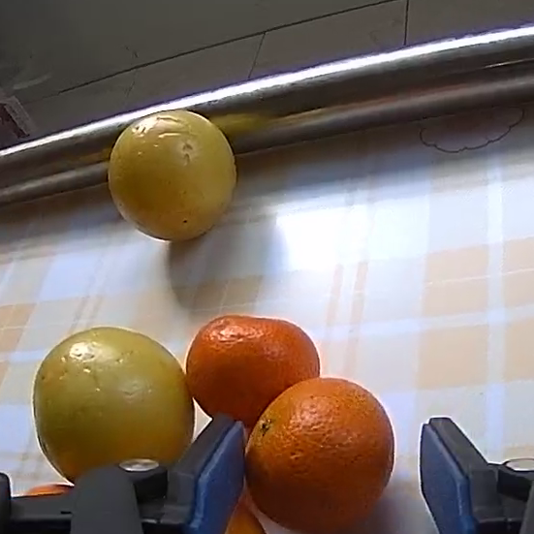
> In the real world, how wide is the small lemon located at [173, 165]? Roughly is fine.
2 inches
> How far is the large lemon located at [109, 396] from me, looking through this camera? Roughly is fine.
7 inches
